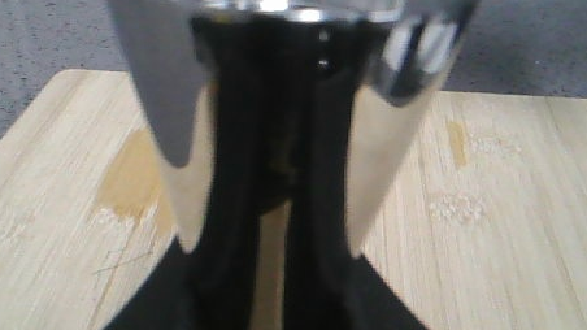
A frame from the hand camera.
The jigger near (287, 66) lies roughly 6.8 centimeters from the fingertips.
